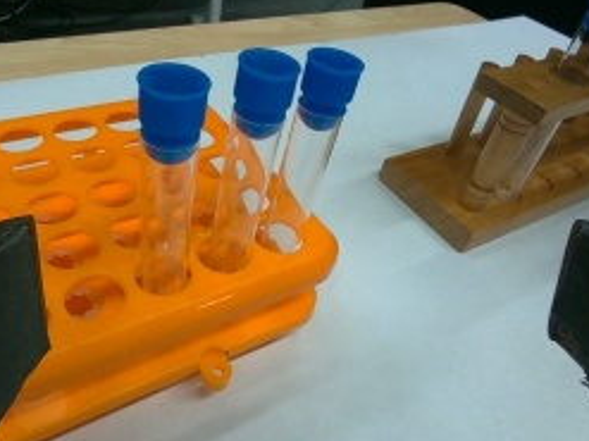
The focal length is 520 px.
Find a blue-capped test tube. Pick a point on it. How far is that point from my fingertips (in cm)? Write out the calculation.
Where the fingertips would meet: at (292, 252), depth ≈ 11.4 cm
Blue-capped test tube: at (268, 67), depth ≈ 13.1 cm
Forward = object depth − fingertip depth = 13.1 − 11.4 = 1.7 cm
Right of the fingertips ≈ -0.5 cm
Down from the fingertips ≈ -4.5 cm
Total distance = √(forward² + right² + down²) = √(1.7² + (-0.5)² + (-4.5)²) = 4.8 cm
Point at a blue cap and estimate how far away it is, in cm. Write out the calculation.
Location: (172, 82)
Edge pixels: (172, 65), (172, 163)
Size in the image = 163 − 65 = 98 px
Real size ≈ 2.2 cm
Distance from the camera = focal length × real size ÷ size in the image = 520 × 2.2 ÷ 98 = 11.7 cm
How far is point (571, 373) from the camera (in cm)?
22.0
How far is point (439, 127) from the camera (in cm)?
36.2
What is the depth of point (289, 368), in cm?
20.4
